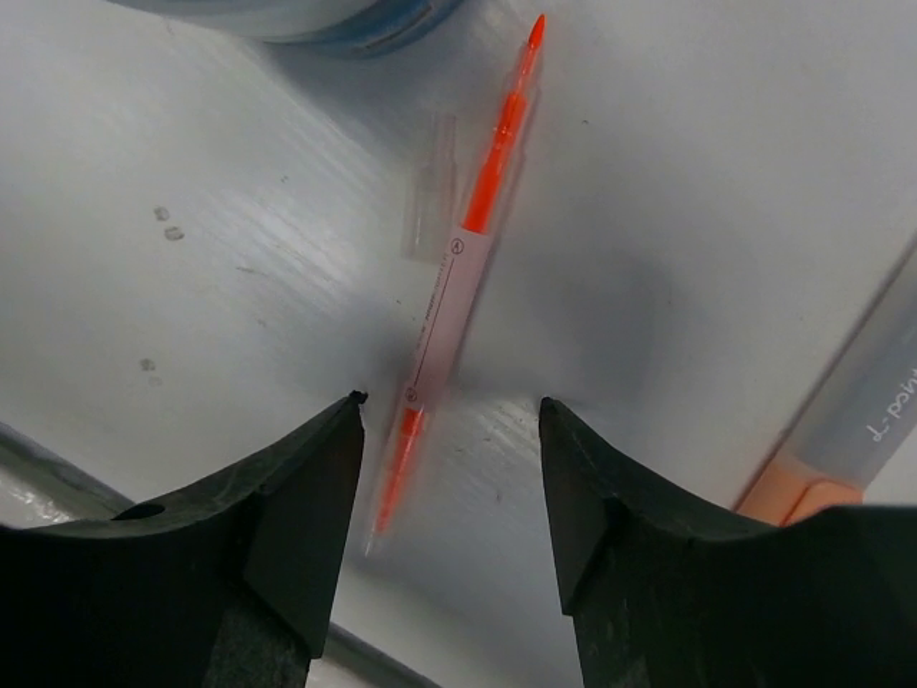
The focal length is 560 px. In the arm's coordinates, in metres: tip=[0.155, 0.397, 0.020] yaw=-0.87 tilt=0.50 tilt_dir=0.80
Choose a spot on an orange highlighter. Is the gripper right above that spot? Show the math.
Orange highlighter: at (469, 244)
Going straight down, the gripper lands at: (450, 406)
Offset right in the picture ≈ 0.006 m
Offset up in the picture ≈ 0.044 m
Picture right, in the arm's axes = (cos(yaw), sin(yaw)) = (cos(-0.87), sin(-0.87)) = (0.645, -0.764)
Picture up, in the arm's axes = (-sin(yaw), cos(yaw)) = (0.764, 0.645)
Move = offset right × picture right + offset up × picture up = 0.006 × (0.645, -0.764) + 0.044 × (0.764, 0.645) = (0.037, 0.024) m
Goal = tip + move = (0.155, 0.397) + (0.037, 0.024) = (0.192, 0.421) m
Length of the move = √(0.037² + 0.024²) = 0.044 m
Lined up (within 0.02 m)? 0.044 ≥ 0.02, so no
